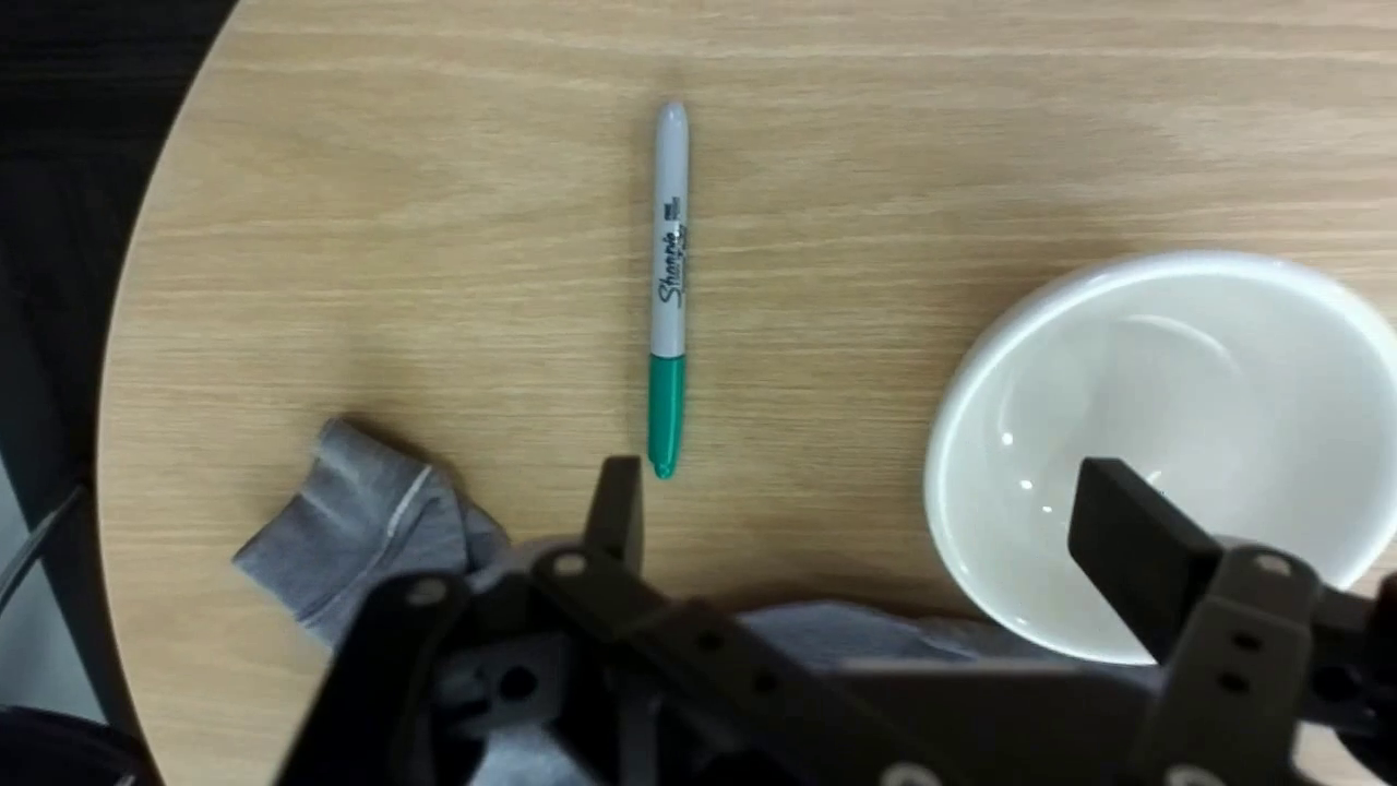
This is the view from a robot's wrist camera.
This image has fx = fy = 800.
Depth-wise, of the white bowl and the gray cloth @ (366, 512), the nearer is the white bowl.
